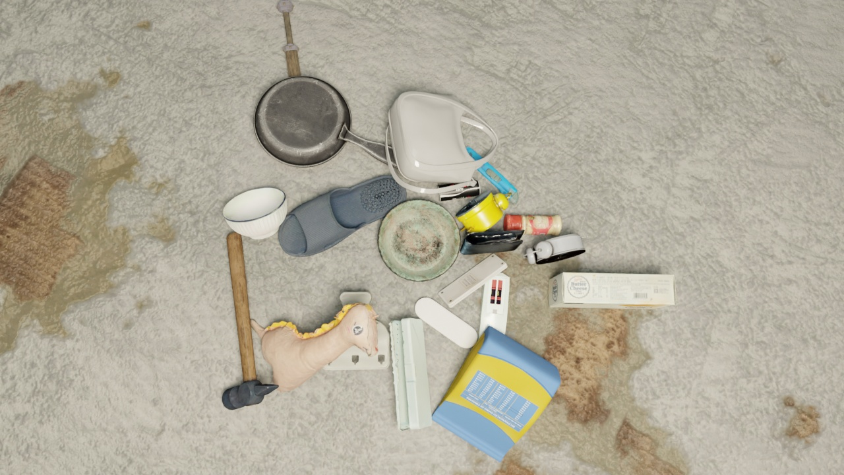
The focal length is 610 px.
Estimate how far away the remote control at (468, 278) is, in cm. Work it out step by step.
Edge pixels: (443, 301), (502, 259)
Real size across the view ≈ 13.8 cm
Size in the image = √((502 − 443)² + (301 − 259)²) = 72 px
Distance = focal length × real size / size in the image = 610 × 13.8 / 72 = 116.9 cm
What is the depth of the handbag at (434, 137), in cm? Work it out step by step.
Edge pixels: (385, 143), (498, 143)
Real size across the view ≈ 21.7 cm
Size in the image = 498 − 385 = 113 px
Distance = focal length × real size / size in the image = 610 × 21.7 / 113 = 117.1 cm
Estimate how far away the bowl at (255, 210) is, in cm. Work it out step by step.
Edge pixels: (222, 212), (287, 212)
Real size across the view ≈ 12.2 cm
Size in the image = 287 − 222 = 65 px
Distance = focal length × real size / size in the image = 610 × 12.2 / 65 = 114.5 cm
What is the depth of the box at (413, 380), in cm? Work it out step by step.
Edge pixels: (405, 317), (415, 429)
Real size across the view ≈ 20.5 cm
Size in the image = √((415 − 405)² + (429 − 317)²) = 112 px
Distance = focal length × real size / size in the image = 610 × 20.5 / 112 = 111.7 cm
